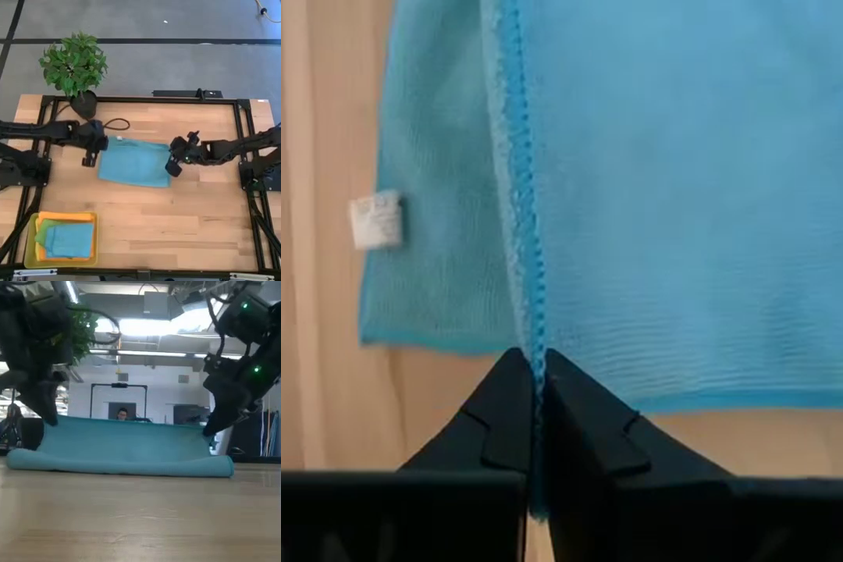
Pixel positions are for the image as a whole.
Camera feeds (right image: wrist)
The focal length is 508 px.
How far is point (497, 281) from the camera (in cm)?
18.2
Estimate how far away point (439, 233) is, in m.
0.19
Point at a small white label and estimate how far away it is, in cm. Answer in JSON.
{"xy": [378, 222], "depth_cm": 20.0}
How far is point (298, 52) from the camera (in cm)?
22.4
